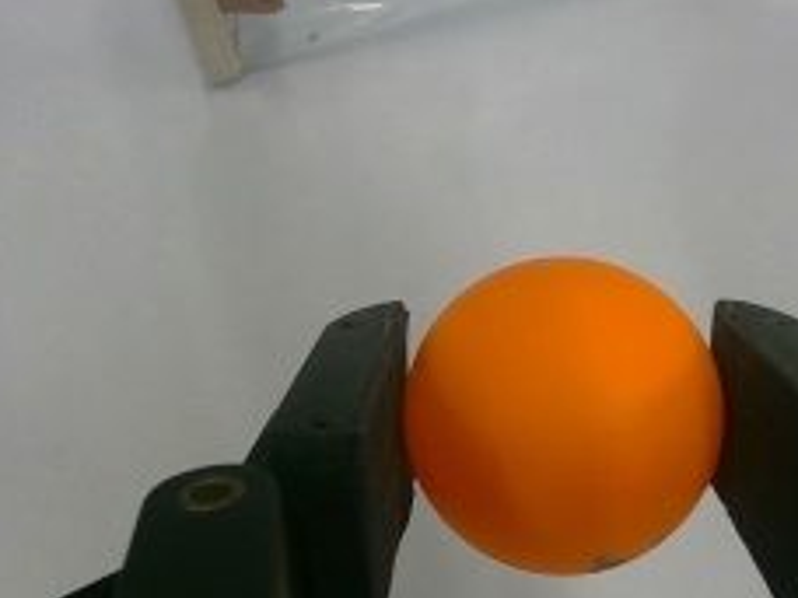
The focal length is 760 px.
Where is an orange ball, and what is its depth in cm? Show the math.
Location: (561, 389)
Endpoints: (563, 260), (563, 571)
Size in the image = 571 - 260 = 311 px
Actual size ~ 4.0 cm
Depth = focal length * actual size / size in the image = 760 * 4.0 / 311 = 9.8 cm
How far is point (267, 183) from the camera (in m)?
0.232
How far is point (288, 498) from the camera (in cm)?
7.7
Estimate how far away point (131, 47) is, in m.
0.238
